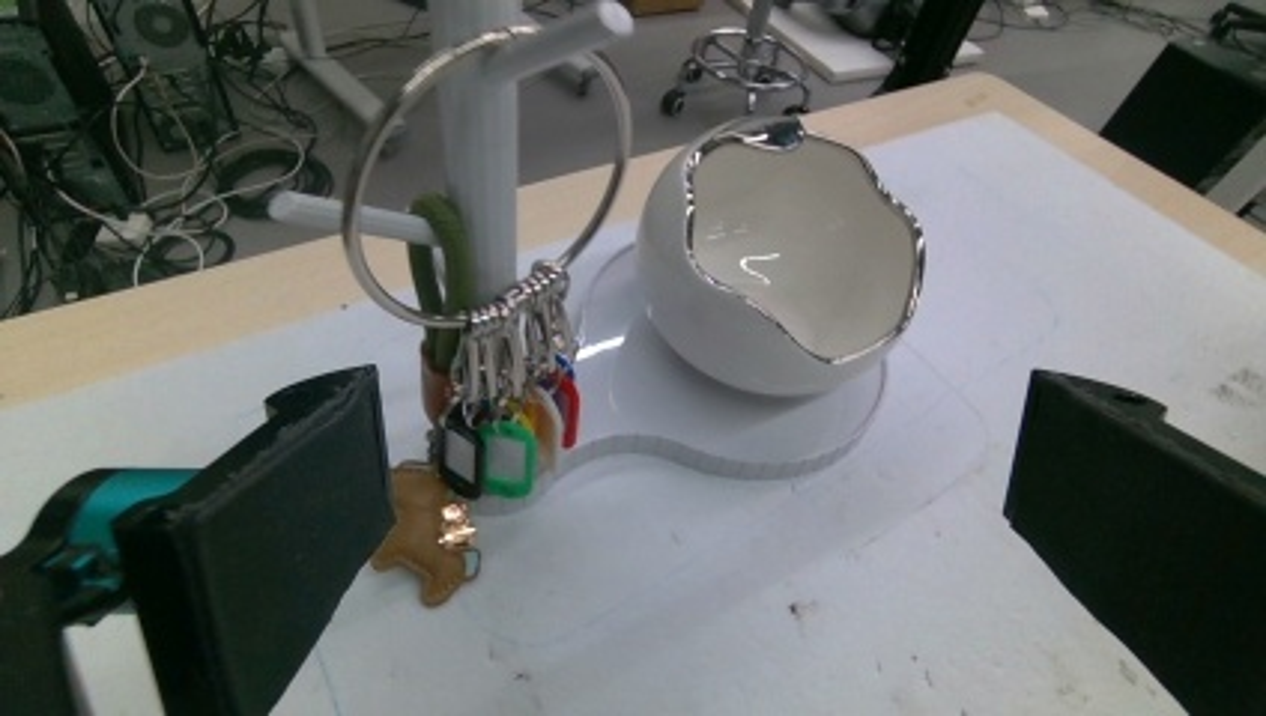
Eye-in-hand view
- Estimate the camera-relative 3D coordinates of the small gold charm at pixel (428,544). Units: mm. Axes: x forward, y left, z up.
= (257, 81, -74)
